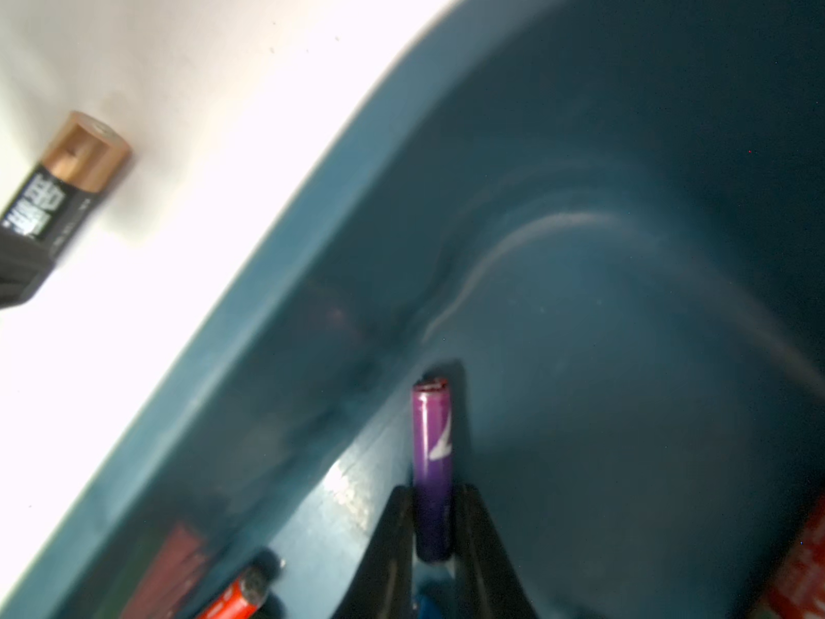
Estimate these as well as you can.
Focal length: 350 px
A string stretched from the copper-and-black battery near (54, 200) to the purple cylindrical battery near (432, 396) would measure 12 cm.
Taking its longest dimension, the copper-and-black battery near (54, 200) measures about 4 cm.
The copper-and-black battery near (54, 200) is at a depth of 10 cm.
